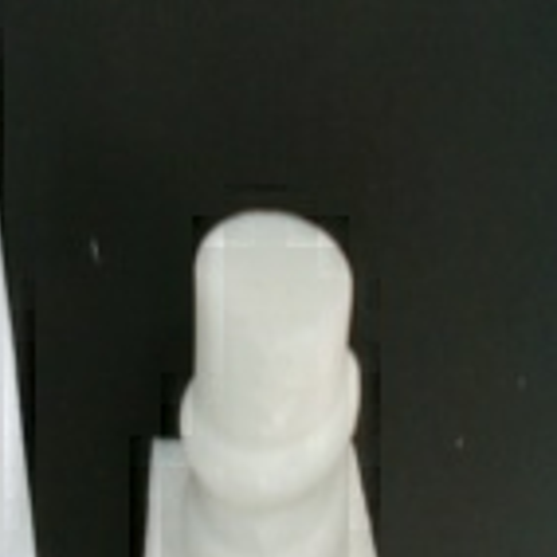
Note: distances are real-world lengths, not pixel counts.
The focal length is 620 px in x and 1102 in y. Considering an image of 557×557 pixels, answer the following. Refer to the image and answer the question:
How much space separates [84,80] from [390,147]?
50 mm

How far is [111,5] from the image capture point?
96 millimetres

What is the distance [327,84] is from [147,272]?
0.034 meters

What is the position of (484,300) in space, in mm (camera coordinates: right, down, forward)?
(35, 2, 109)

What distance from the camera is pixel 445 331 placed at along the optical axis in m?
0.109

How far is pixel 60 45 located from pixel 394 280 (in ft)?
0.192

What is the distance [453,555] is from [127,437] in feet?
0.197

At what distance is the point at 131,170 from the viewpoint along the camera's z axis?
0.327 feet

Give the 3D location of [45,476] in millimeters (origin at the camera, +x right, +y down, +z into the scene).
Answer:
(-40, 19, 104)

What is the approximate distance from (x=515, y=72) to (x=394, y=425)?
0.125 feet

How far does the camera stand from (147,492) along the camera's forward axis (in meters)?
0.106

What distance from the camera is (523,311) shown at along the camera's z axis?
0.110m

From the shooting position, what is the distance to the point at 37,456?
0.103m

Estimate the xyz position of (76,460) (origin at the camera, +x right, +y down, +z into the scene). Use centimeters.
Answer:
(-3.5, 1.8, 10.4)

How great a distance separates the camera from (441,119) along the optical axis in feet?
0.343

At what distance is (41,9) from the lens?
0.312ft

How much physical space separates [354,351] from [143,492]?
0.039 metres

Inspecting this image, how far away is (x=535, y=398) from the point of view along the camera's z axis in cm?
11.2
